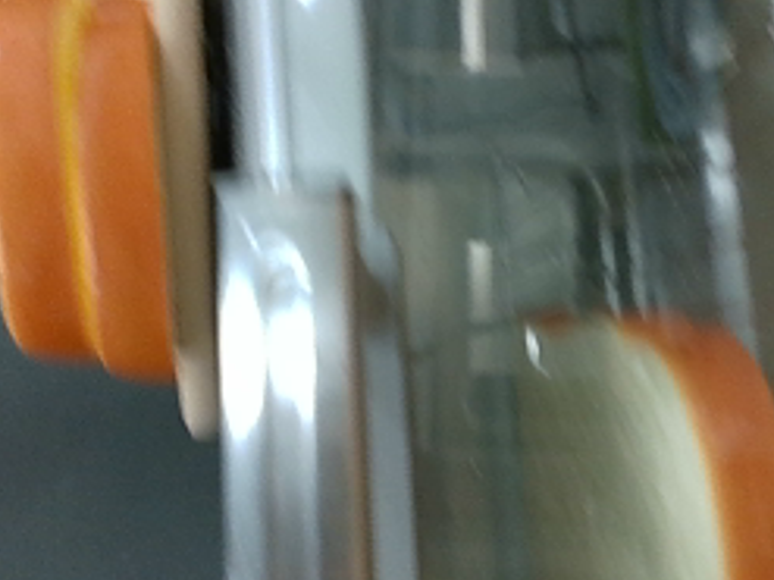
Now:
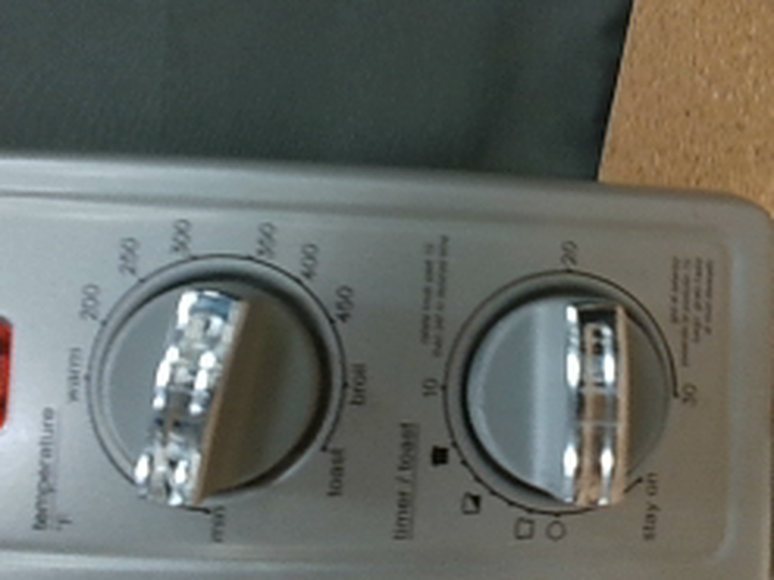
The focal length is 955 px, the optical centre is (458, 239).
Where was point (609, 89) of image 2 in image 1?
out of view
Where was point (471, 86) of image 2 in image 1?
out of view
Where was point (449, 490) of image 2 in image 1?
out of view
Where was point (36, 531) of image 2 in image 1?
out of view
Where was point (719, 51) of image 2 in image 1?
out of view
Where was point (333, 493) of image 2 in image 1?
out of view
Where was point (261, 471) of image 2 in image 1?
out of view
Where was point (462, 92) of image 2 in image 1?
out of view
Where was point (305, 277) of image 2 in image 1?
out of view
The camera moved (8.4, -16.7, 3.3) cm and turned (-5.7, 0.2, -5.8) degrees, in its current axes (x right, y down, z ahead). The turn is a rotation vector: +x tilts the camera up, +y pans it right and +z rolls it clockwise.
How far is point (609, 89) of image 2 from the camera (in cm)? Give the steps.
Same point in image 1: out of view, so can't triangulate
Estimated depth ~ 44.7 cm
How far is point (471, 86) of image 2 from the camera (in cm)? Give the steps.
Same point in image 1: out of view, so can't triangulate
Estimated depth ~ 44.1 cm
